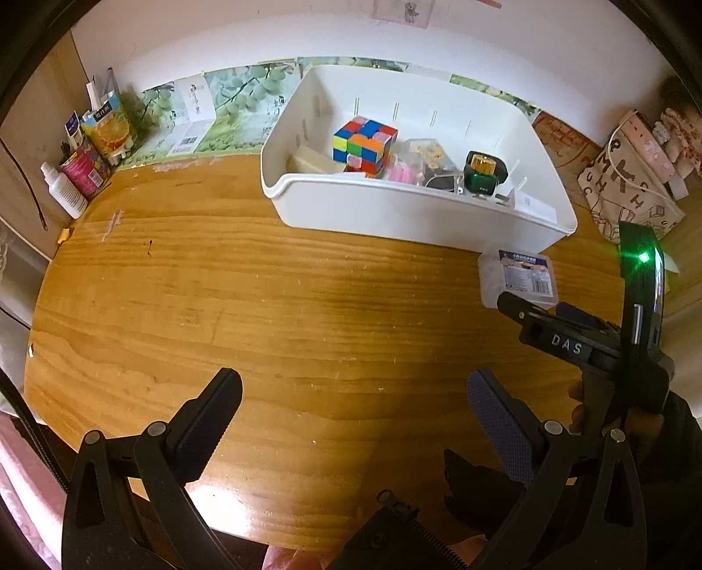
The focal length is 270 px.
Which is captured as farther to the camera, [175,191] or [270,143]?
[175,191]

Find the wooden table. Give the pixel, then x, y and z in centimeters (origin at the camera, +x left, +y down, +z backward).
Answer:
[220,285], at (12.9, -0.8, -24.4)

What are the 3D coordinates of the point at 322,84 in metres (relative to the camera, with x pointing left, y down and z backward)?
(0.041, -0.296, -0.298)

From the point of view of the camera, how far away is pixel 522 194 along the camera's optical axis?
0.22m

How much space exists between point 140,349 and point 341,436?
0.723 ft

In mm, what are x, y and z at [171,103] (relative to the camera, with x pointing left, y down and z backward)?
(313, -330, -300)

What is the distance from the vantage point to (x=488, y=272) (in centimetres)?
23.9

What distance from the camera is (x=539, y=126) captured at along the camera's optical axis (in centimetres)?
29.7

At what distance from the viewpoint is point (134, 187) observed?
292 mm

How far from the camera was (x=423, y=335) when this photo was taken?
0.24 meters

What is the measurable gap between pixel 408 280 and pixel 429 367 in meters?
0.09

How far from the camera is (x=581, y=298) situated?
26.3 cm

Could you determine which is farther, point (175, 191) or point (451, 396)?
point (175, 191)

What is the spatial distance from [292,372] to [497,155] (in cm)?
41.8

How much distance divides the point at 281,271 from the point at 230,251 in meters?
0.06

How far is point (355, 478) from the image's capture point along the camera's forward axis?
189 millimetres

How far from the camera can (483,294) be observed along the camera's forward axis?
0.25 metres

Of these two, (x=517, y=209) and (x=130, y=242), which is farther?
(x=130, y=242)
